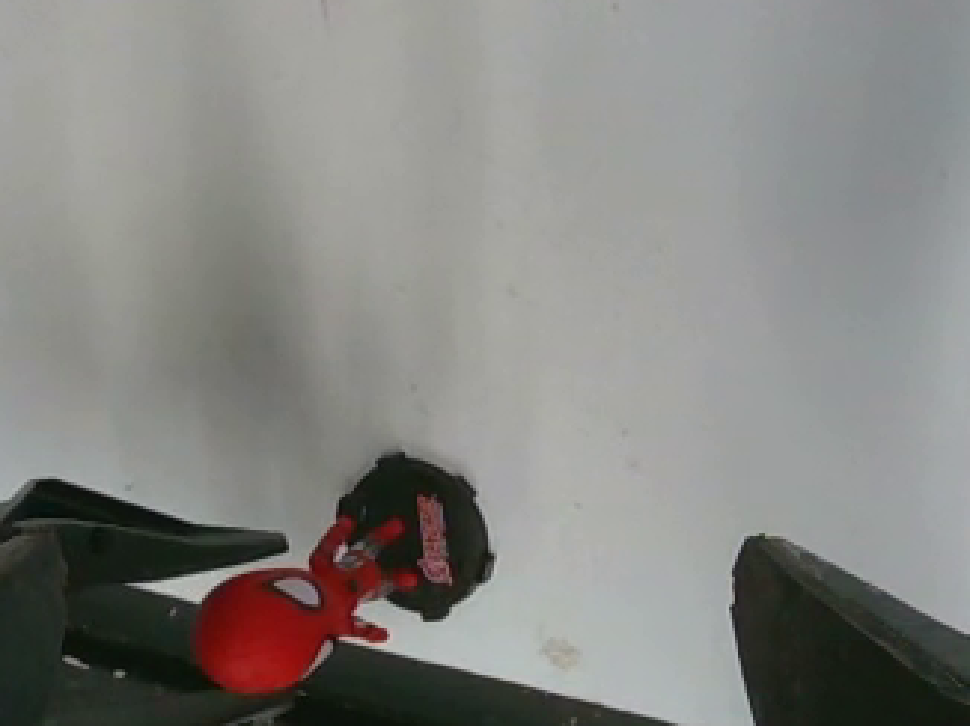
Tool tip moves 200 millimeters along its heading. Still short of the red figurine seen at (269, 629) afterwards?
Nope
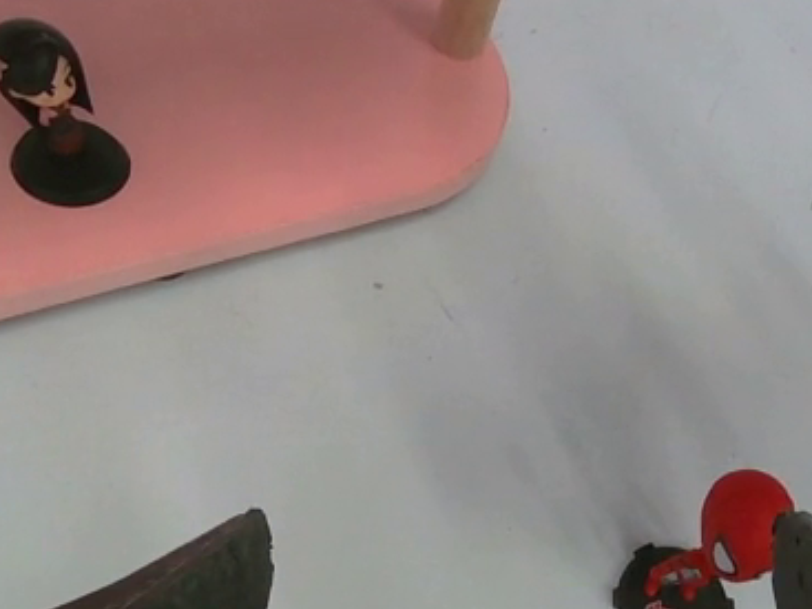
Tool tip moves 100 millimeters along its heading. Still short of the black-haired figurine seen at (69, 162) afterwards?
Yep
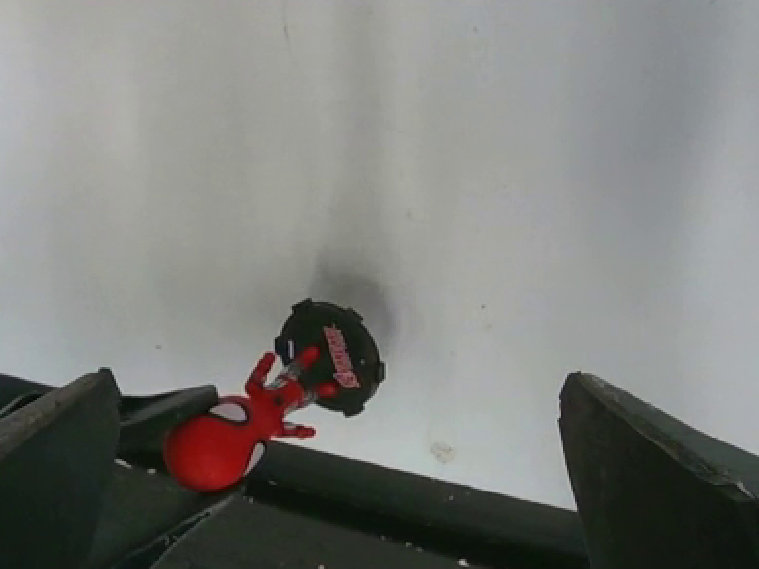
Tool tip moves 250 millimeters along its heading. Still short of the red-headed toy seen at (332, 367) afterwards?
Nope
